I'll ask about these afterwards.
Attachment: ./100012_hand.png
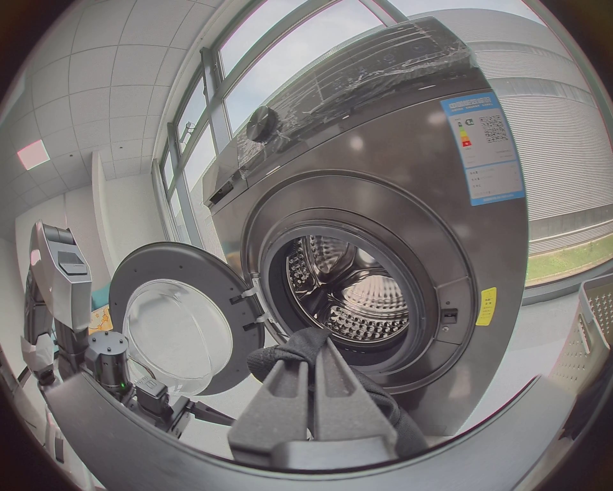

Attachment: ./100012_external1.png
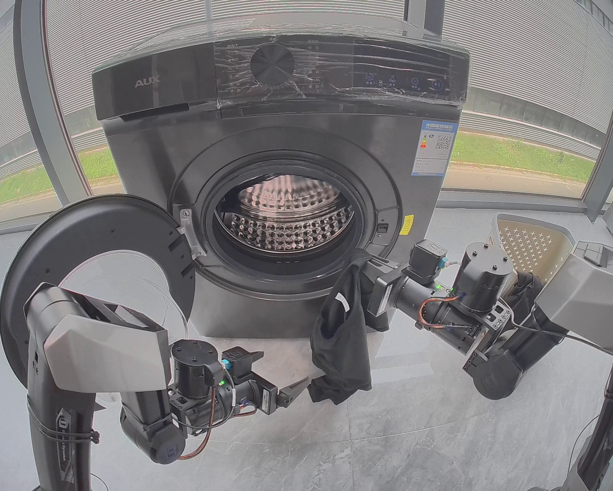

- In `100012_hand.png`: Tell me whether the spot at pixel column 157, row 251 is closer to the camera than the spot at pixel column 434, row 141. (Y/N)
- N
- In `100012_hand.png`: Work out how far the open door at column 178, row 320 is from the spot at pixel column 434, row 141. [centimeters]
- 55.9 centimetres
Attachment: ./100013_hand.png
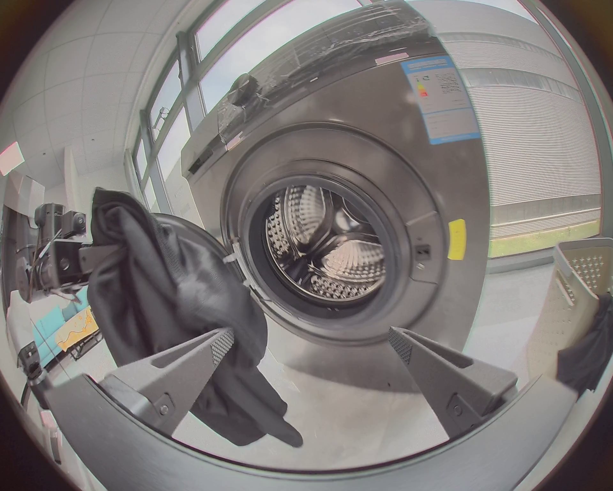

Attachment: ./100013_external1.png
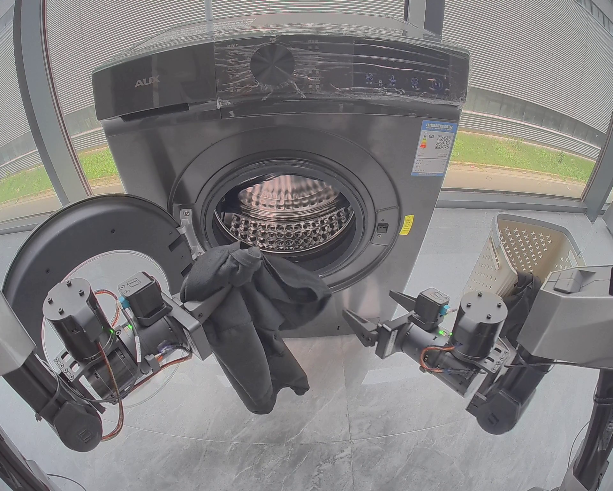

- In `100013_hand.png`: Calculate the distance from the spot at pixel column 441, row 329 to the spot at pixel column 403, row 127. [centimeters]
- 31.8 centimetres
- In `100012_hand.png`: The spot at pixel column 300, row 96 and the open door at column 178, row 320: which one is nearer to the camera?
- The spot at pixel column 300, row 96
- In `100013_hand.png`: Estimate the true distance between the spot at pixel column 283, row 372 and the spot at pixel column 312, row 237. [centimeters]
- 54.6 centimetres
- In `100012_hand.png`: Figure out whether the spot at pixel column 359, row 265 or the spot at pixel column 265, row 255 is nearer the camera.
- The spot at pixel column 265, row 255
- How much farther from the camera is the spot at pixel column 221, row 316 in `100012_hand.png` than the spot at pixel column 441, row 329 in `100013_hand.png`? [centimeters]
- 13.0 centimetres
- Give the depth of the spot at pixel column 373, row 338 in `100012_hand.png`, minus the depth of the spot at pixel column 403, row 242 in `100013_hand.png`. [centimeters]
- 14.0 centimetres
